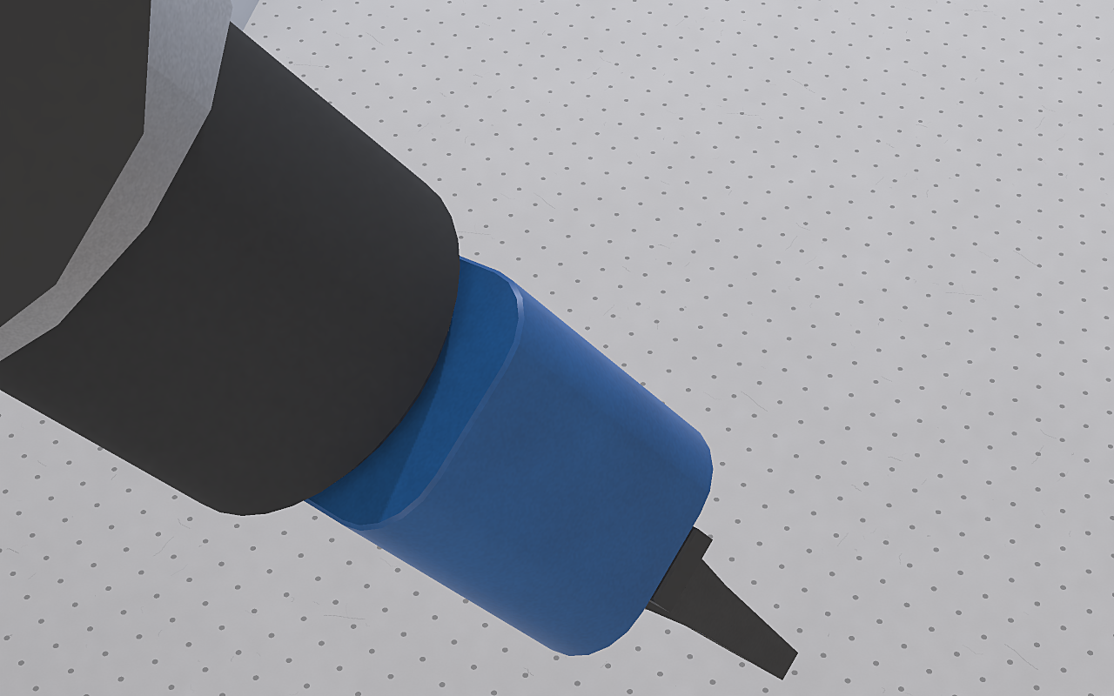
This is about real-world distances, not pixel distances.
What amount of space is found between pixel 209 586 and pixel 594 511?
16.65 inches

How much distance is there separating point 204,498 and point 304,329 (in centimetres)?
4.3

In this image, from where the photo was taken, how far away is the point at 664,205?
0.861 meters

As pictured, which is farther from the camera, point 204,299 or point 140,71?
point 204,299

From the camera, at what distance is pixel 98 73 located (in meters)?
0.214

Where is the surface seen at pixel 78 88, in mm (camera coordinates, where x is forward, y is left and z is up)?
(214, 56, 30)

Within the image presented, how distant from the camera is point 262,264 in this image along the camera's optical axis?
0.266 m

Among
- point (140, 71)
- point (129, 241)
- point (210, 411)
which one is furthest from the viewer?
point (210, 411)

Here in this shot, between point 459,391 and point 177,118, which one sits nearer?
point 177,118

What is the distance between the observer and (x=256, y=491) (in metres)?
0.293

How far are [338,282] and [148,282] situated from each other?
0.103 ft

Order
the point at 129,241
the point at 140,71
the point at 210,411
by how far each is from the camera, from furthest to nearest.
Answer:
the point at 210,411 → the point at 129,241 → the point at 140,71

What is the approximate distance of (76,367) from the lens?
0.864 feet

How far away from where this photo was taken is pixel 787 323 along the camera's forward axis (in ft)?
2.641

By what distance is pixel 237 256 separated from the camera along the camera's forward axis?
263mm

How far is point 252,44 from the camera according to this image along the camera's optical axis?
27.9cm

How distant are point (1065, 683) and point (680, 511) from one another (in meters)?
0.396

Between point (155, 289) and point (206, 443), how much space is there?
0.033 metres

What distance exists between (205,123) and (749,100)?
68.3 centimetres

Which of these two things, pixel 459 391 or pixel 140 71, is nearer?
pixel 140 71

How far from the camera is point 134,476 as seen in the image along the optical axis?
743 mm

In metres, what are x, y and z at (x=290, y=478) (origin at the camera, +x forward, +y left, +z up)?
(0.291, 0.042, -0.021)

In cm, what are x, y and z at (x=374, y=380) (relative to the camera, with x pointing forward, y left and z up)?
(28.5, 2.8, -0.5)
